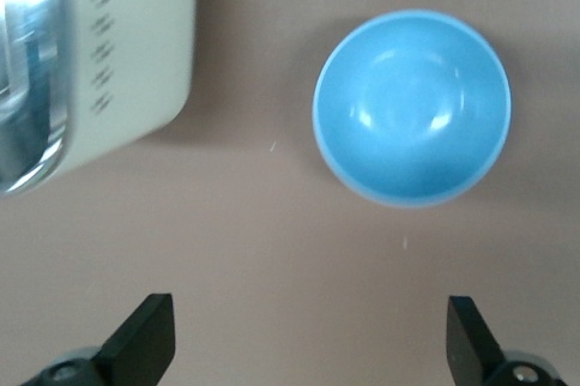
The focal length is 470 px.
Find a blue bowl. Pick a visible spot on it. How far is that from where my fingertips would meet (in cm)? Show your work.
Where the fingertips would meet: at (310, 323), depth: about 16.4 cm
Blue bowl: at (411, 112), depth: about 35.5 cm
Ahead = object depth - fingertip depth = 35.5 - 16.4 = 19.1 cm
Right of the fingertips: about 6.6 cm
Down from the fingertips: about -9.0 cm
Total distance = sqrt(ahead^2 + right^2 + down^2) = sqrt(19.1^2 + 6.6^2 + (-9.0)^2) = 22.1 cm
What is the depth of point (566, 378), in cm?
42.2
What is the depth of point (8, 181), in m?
0.215
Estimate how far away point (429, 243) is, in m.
0.400
